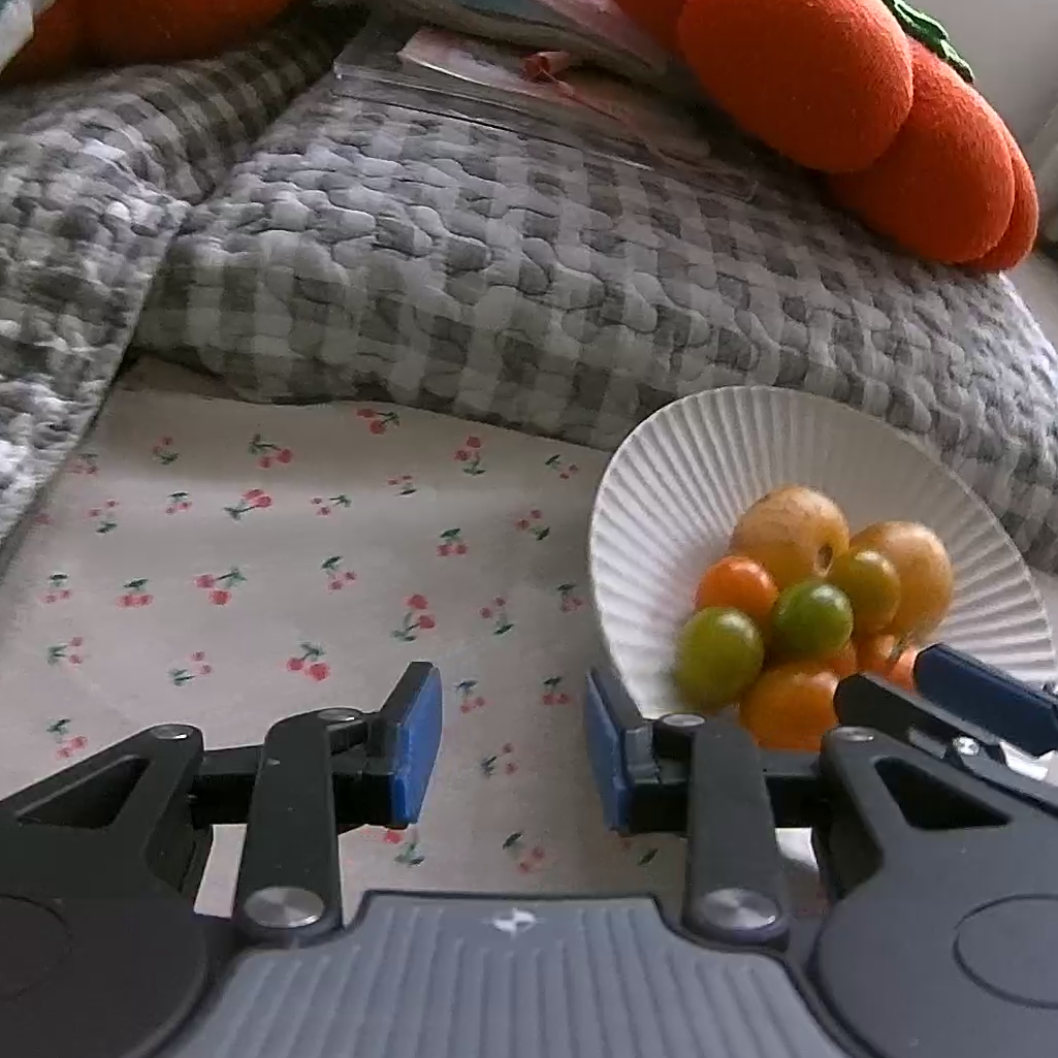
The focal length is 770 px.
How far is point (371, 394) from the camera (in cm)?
31.9
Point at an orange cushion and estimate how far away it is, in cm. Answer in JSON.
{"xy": [791, 44], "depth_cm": 31.0}
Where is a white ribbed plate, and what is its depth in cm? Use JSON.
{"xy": [681, 478], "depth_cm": 29.4}
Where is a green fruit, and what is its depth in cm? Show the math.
Location: (722, 646)
Endpoints: (680, 691), (750, 621)
Size in the image = √((750 - 680)² + (691 - 621)²) = 99 px
Actual size ≈ 3.1 cm
Distance from the camera = focal length · actual size / size in the image = 770 · 3.1 / 99 = 24.1 cm
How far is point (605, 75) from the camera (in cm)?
44.2
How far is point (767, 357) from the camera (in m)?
0.323
